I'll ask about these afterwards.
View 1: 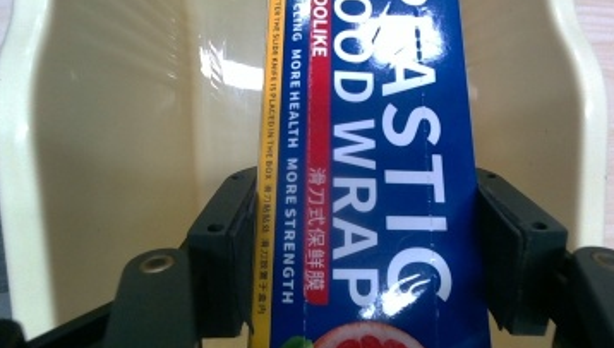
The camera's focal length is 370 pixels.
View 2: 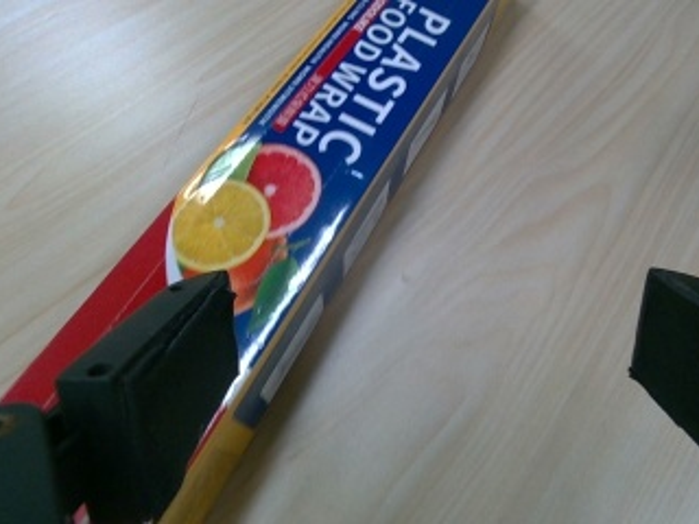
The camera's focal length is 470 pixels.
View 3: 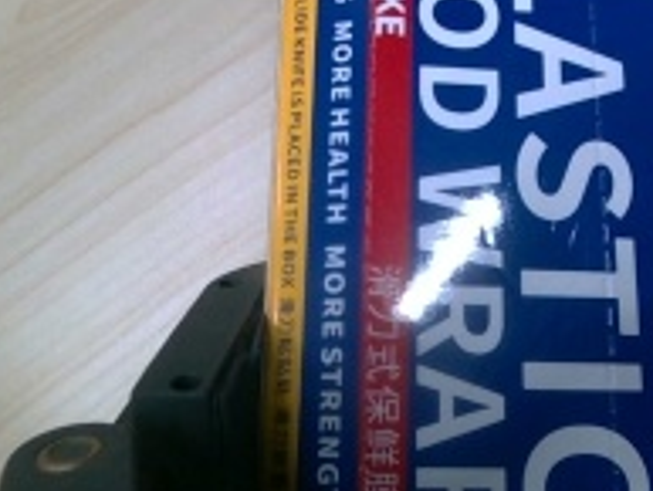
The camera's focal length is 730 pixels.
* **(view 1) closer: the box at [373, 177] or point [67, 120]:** the box at [373, 177]
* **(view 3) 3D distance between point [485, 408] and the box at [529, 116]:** 37 millimetres
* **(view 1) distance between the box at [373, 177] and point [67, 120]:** 89 millimetres
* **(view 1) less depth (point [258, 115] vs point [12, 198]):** point [12, 198]
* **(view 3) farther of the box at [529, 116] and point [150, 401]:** the box at [529, 116]
